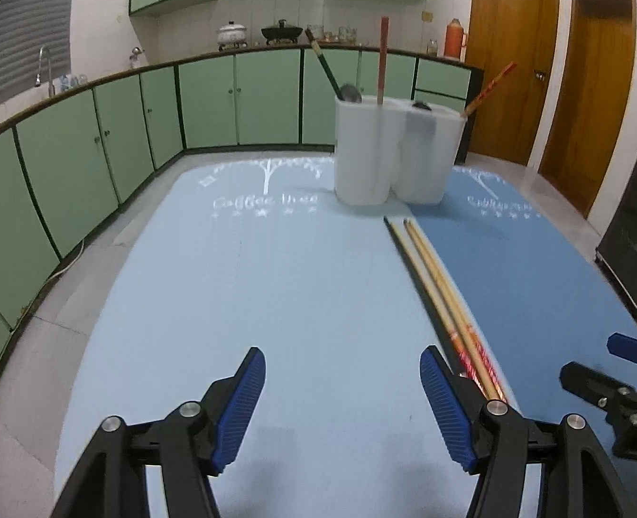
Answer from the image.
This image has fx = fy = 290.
Range to point (584, 324)?
7.6 in

Range to point (586, 206)?
61.2 in

Range to point (521, 126)?
79.0 in

Range to point (528, 85)?
68.7 in

Range to point (543, 261)?
10.6 in

